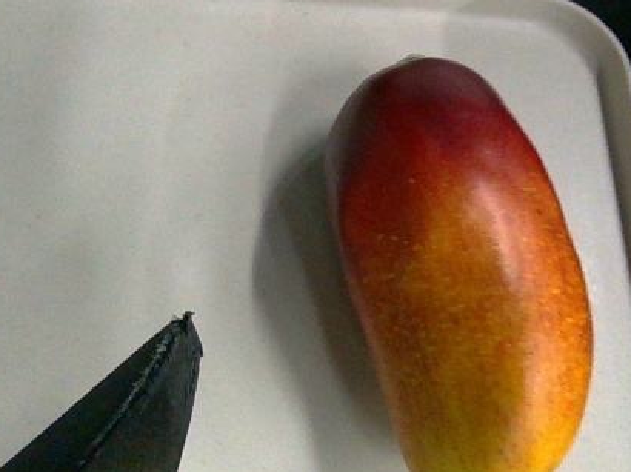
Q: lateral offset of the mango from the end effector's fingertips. 7 mm right, more or less.
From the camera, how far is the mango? It's 133 mm away.
